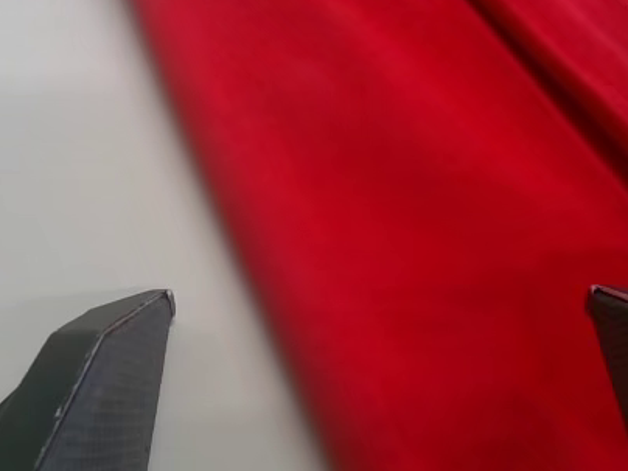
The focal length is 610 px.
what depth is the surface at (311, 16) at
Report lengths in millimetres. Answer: 146
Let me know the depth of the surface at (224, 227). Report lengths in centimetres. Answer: 11.6
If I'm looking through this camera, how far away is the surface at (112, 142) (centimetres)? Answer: 12.6
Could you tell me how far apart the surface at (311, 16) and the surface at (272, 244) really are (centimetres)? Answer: 6.5
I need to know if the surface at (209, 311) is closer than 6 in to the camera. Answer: yes
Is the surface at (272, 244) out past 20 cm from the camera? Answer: no
